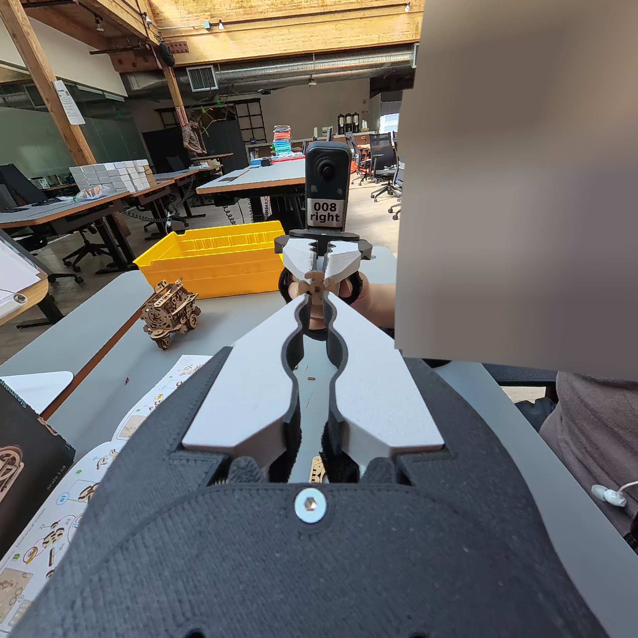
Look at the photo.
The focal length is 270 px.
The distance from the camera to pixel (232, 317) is 0.519m.
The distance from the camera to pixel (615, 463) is 0.241m.
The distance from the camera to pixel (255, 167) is 2.780m.
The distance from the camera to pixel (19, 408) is 0.246m.
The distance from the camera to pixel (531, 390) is 1.084m.
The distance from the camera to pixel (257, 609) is 0.039m.
